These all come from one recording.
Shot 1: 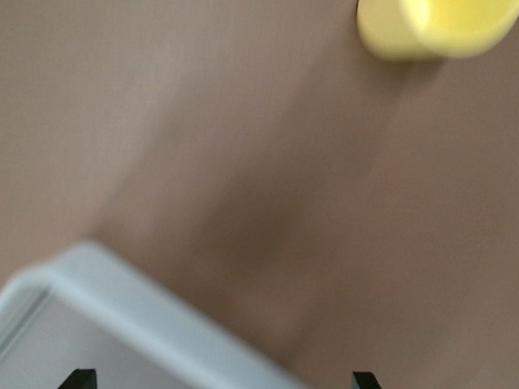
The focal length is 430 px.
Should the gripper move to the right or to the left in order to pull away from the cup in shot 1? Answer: left
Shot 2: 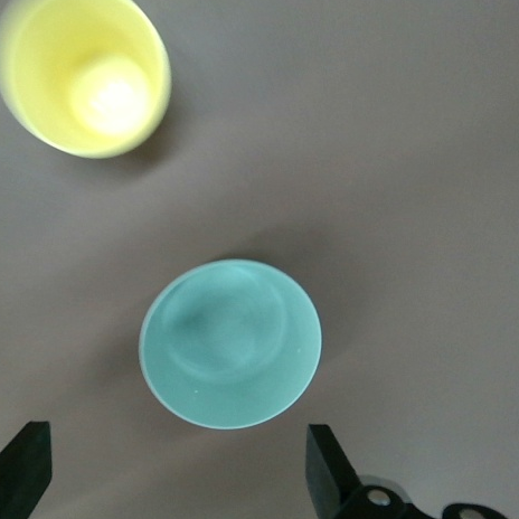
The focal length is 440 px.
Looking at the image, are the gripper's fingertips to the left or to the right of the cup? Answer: right
